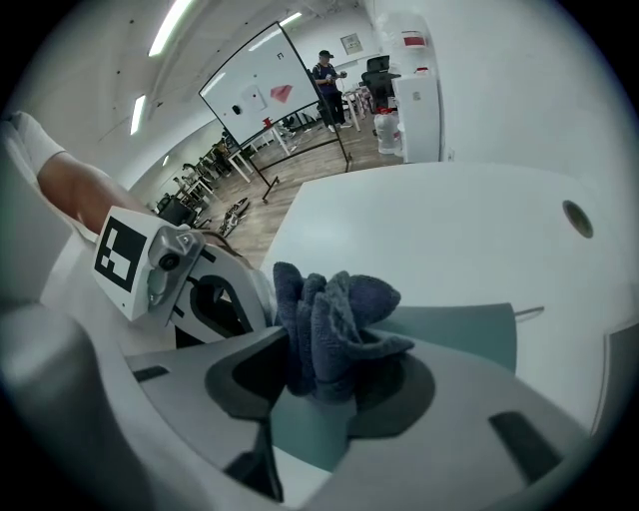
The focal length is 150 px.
Query: Give a pixel on the bunched dark blue cloth, and its distance along the optical axis in metres.
Result: x=334, y=320, 0.084 m
